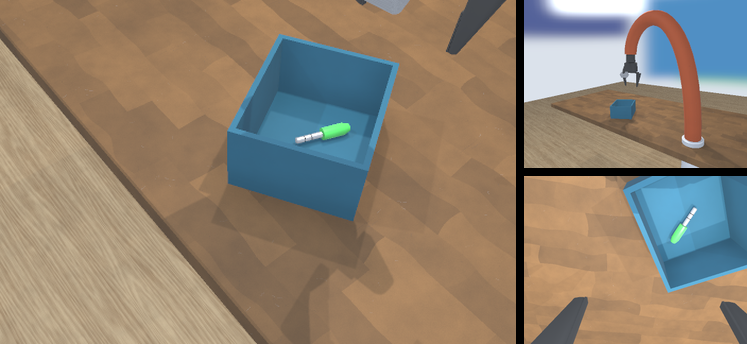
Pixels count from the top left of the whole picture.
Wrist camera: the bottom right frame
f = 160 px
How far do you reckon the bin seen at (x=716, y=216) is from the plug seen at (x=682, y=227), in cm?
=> approx 6 centimeters
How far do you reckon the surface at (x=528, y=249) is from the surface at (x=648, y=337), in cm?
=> approx 33 centimeters
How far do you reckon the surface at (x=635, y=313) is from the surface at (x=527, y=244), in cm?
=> approx 25 centimeters
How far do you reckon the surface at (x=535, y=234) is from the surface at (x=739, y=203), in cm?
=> approx 31 centimeters
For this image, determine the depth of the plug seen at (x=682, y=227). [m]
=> Looks like 0.25 meters.
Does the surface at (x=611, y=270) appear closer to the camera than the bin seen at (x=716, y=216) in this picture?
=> no
